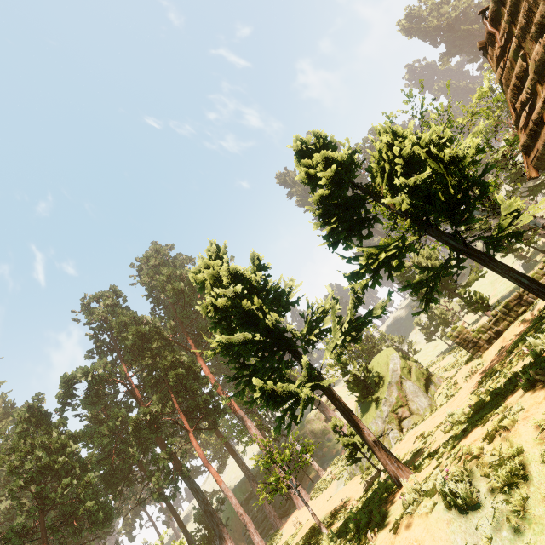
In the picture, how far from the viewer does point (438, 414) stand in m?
15.6

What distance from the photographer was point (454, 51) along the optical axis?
67312mm

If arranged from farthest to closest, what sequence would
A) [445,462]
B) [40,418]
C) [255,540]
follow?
[40,418], [255,540], [445,462]

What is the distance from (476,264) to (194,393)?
1299 inches

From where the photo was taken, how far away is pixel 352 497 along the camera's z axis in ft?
54.3

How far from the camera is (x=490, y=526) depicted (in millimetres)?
4016

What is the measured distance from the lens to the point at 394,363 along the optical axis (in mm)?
21688

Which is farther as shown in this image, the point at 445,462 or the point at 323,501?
the point at 323,501

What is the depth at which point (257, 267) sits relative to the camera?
1140 cm

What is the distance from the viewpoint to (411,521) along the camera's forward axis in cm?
508

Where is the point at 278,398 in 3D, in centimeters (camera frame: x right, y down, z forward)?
(15, 335, 727)

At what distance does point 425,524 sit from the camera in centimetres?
479

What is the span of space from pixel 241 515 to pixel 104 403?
814 inches

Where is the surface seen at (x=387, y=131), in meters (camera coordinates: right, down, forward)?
(2.96, -3.64, 7.04)

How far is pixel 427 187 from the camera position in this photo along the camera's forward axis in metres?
5.83

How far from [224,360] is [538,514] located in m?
50.4

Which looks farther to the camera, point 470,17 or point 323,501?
point 470,17

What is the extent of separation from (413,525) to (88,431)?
30.7m

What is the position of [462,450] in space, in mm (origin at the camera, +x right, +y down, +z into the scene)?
(3664, 3435, 5246)

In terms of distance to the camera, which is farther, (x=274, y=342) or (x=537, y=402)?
(x=274, y=342)

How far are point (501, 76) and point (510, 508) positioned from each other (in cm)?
1425

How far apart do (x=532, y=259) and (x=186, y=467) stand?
50.4 meters

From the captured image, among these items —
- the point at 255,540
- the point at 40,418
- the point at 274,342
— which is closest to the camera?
the point at 274,342
